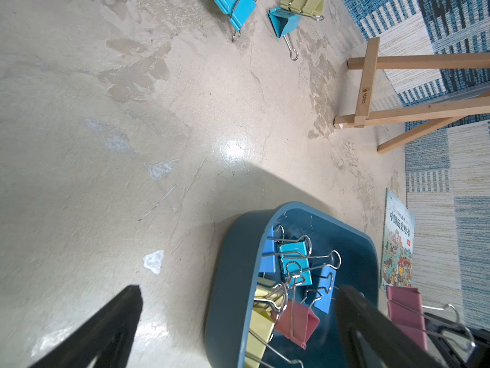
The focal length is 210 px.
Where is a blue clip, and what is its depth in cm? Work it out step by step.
Location: (284, 21)
Opposite edges: (272, 24), (296, 15)
Size in pixels = √((296 − 272)² + (24 − 15)²) = 26 px
True size ≈ 3.4 cm
Distance = focal length × true size ÷ size in pixels = 210 × 3.4 ÷ 26 = 27.5 cm
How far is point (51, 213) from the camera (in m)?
0.127
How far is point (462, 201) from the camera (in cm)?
58.8
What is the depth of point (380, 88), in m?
0.562
